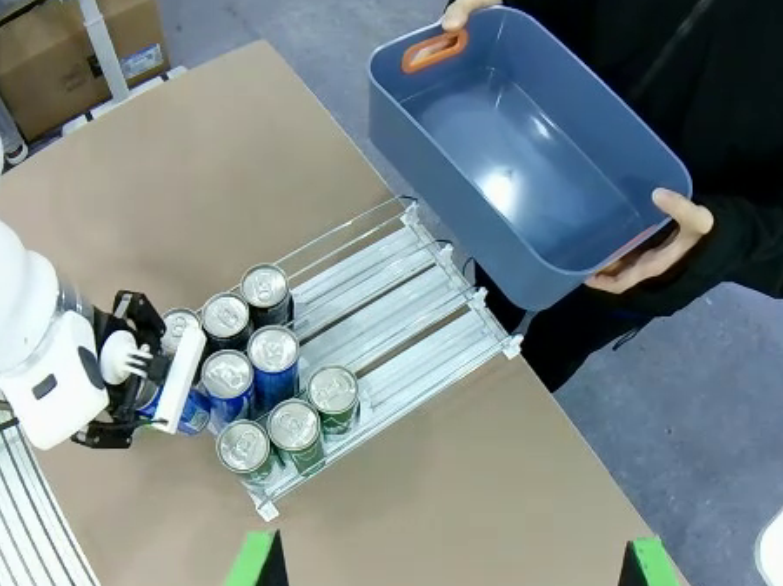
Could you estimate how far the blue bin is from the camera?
Around 0.611 metres.
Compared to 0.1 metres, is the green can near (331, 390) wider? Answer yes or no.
No.
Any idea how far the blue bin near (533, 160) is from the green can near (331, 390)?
Around 0.310 metres.
